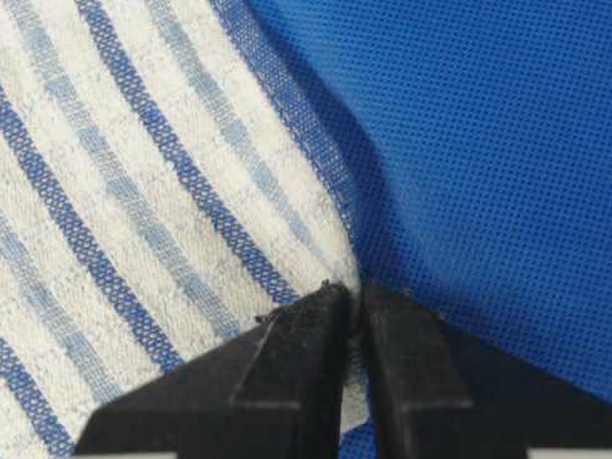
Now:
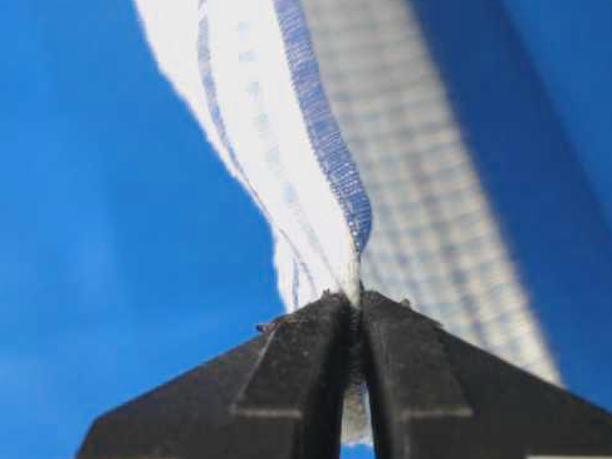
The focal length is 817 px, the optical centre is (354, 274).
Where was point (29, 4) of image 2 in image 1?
out of view
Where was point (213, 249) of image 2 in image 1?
out of view
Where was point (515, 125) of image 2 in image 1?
out of view
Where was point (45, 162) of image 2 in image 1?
out of view
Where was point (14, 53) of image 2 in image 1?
out of view
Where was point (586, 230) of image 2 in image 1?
out of view
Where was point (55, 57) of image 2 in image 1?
out of view
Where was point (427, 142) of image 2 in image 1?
out of view
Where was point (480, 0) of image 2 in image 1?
out of view
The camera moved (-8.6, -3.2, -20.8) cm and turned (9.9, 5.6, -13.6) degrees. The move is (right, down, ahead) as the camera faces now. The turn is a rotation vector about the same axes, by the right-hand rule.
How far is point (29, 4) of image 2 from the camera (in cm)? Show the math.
Match in image 1: out of view, so can't triangulate
Depth ≈ 40.7 cm
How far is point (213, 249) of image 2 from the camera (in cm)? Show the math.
Match in image 1: out of view, so can't triangulate
Depth ≈ 38.3 cm
